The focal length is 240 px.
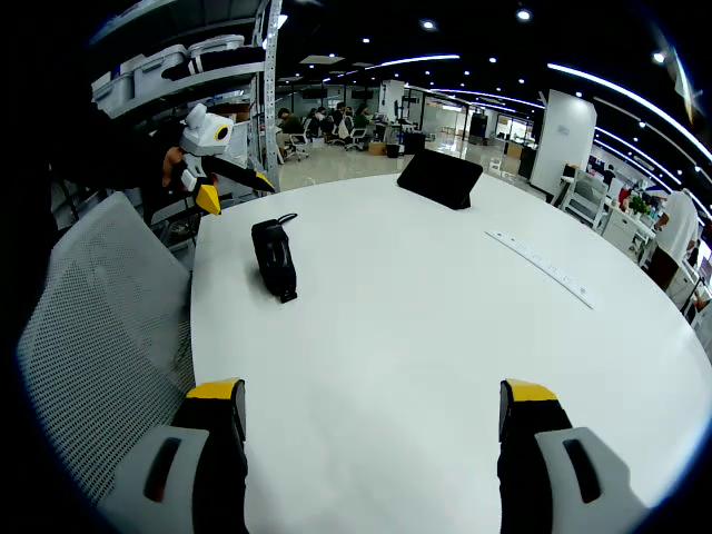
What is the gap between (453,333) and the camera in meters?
0.266

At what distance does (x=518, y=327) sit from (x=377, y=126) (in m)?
5.398

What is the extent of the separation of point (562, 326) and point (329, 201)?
561mm

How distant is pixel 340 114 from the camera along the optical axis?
4536mm

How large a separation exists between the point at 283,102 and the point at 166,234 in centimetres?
546.0

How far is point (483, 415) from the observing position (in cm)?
18.1

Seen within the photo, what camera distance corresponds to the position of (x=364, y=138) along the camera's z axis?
186.64 inches

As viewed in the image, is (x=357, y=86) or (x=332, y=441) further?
(x=357, y=86)

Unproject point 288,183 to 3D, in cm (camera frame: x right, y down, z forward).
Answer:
(-104.2, -124.2, 297.0)

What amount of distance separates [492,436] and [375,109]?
22.864ft

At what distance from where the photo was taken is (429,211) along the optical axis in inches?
21.41

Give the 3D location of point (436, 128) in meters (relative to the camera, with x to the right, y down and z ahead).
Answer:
(1.840, -3.685, 5.000)

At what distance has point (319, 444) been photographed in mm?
163

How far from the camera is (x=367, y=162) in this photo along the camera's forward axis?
386.5 centimetres

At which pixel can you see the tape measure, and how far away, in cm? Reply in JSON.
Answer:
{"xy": [274, 258], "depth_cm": 28.9}

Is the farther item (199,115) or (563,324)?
(563,324)

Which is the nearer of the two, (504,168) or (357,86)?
(504,168)

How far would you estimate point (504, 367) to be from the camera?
0.223m
